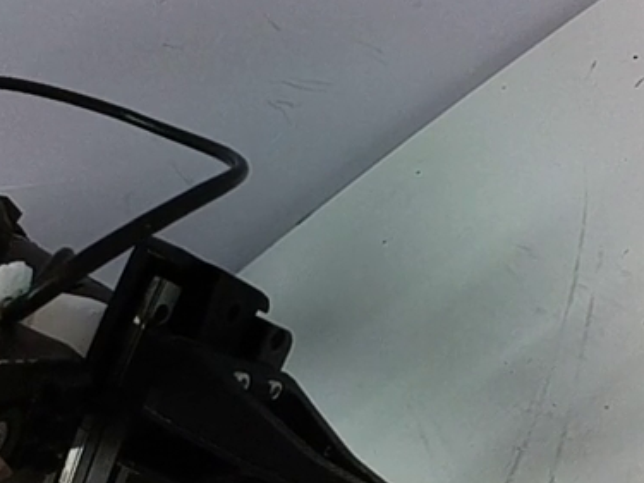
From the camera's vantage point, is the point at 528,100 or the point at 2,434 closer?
the point at 2,434

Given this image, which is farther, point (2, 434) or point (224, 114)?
point (224, 114)

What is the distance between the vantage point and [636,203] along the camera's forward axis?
0.406m

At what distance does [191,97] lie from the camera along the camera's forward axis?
1.784 ft

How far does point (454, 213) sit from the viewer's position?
20.03 inches

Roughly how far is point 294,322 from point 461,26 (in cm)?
35.1

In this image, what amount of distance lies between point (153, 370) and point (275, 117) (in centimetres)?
44.8

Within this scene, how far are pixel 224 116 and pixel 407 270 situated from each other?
23.3 cm

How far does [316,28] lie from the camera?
1.796 feet

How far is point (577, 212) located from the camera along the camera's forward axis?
0.434m

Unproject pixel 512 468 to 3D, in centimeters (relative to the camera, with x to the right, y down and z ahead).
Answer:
(11.7, 14.2, 33.6)

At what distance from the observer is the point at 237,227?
24.64 inches

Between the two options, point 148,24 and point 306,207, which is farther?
point 306,207

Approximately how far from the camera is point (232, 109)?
0.563m

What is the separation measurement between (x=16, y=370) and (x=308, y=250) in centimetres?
49.3

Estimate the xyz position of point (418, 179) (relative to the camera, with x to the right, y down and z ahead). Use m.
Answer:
(0.093, -0.060, 0.566)

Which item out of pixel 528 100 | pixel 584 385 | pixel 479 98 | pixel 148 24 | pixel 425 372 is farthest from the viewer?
pixel 479 98

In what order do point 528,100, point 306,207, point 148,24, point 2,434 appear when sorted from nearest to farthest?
point 2,434
point 148,24
point 528,100
point 306,207

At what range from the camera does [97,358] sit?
16.2cm

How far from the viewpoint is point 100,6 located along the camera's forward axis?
47.7 cm

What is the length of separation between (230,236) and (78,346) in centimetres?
47.0

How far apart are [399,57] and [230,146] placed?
0.636 ft

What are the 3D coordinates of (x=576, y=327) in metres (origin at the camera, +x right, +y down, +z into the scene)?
(0.172, 0.058, 0.373)
